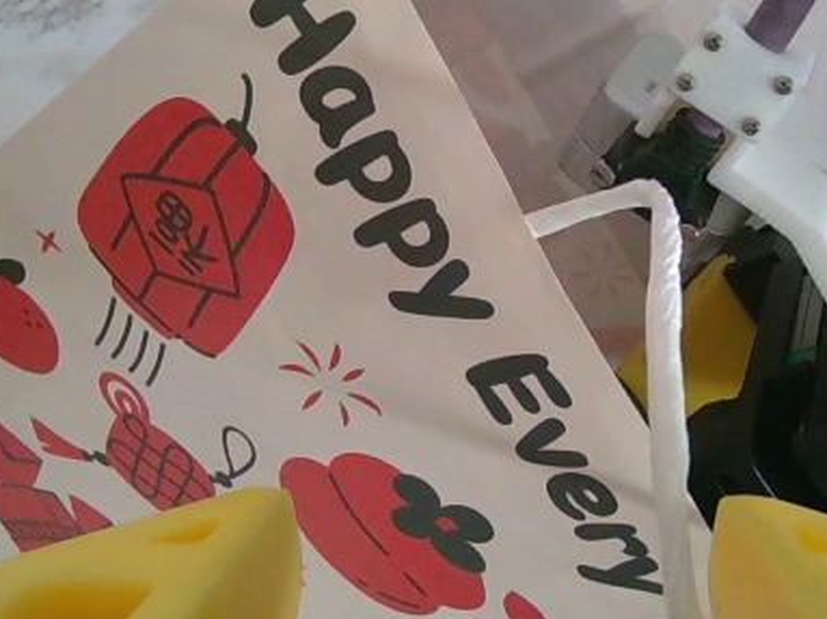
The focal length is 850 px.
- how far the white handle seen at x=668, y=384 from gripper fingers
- Close to 1.7 in.
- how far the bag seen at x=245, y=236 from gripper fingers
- Close to 3.7 in.
